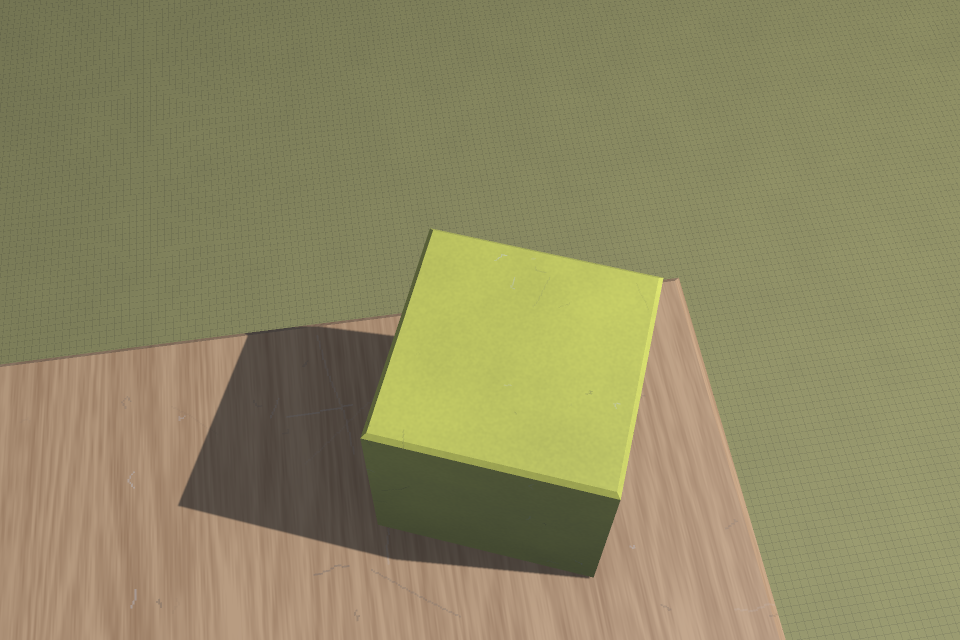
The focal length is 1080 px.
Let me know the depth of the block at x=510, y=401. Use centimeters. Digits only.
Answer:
21.7
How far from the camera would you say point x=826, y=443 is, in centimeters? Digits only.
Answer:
116.8
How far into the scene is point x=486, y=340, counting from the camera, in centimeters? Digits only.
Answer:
22.4
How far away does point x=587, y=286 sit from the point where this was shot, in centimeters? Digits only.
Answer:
23.1
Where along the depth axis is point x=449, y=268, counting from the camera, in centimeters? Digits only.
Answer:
23.3
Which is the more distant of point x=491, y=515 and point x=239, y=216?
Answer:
point x=239, y=216
